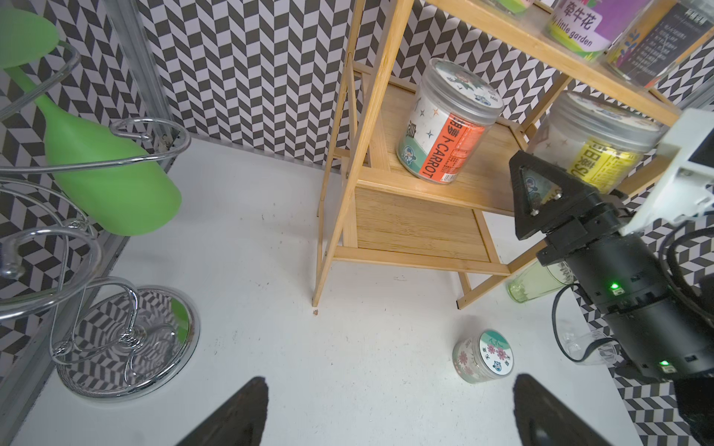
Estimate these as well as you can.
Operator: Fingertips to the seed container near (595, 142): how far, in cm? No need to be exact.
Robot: Roughly 27 cm.
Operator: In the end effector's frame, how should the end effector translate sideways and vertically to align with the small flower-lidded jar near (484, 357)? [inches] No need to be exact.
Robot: You'd move 7 in to the right and 11 in down.
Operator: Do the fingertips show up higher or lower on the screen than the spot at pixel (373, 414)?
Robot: The fingertips are higher in the image.
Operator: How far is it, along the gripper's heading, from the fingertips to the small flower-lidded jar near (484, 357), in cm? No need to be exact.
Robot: I'd say 25 cm.
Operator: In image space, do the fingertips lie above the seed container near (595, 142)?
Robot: No.
